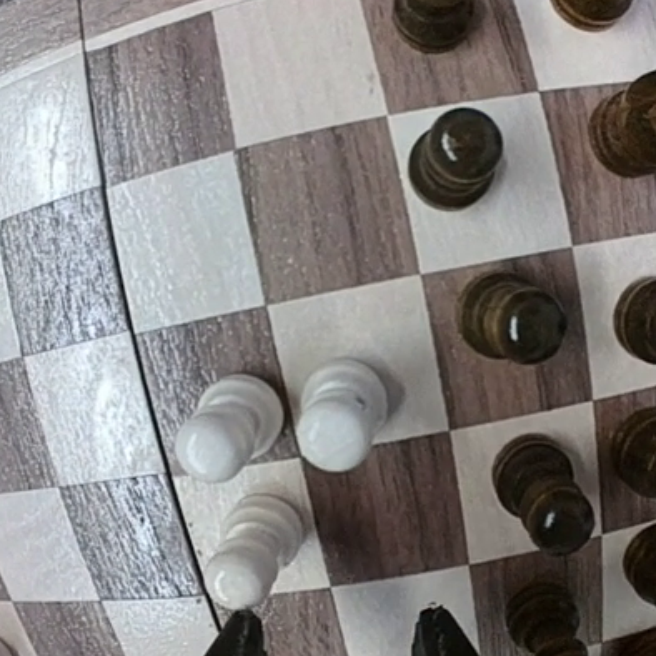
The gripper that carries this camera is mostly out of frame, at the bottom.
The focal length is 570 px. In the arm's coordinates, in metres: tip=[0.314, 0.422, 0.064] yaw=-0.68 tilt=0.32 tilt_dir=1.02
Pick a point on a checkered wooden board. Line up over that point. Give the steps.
Checkered wooden board: at (180, 210)
Where the gripper would land: (344, 577)
Gap right in the image: about -0.031 m
Gap up in the image: about 0.077 m
Image right, in the arm's axes = (cos(yaw), sin(yaw)) = (cos(-0.68), sin(-0.68)) = (0.778, -0.629)
Image up, in the arm's axes = (-sin(yaw), cos(yaw)) = (0.629, 0.778)
Move = gap right * image right + gap up * image up = -0.031 * (0.778, -0.629) + 0.077 * (0.629, 0.778) = (0.024, 0.079) m
New position = tip + move = (0.314, 0.422) + (0.024, 0.079) = (0.338, 0.501) m
Length of the move = sqrt(0.024^2 + 0.079^2) = 0.083 m
Lined up before the move (within 0.02 m)? 0.083 >= 0.02, so no
